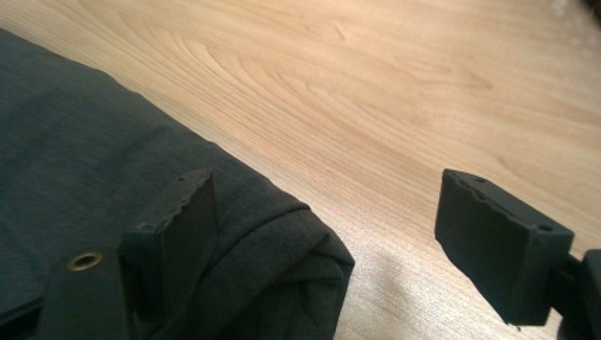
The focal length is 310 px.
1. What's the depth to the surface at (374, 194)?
Somewhere near 157 millimeters.
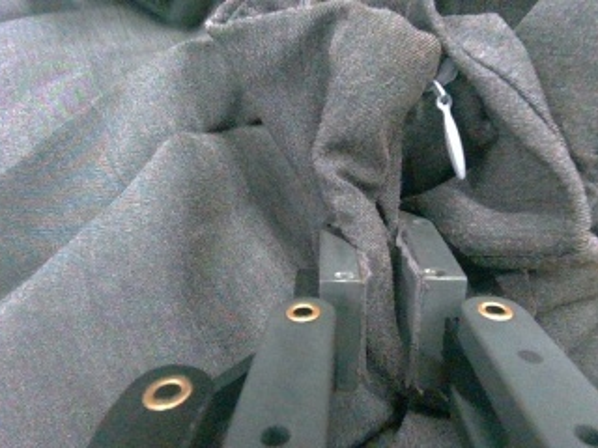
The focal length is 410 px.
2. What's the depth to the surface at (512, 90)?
Somewhere near 84 millimeters.
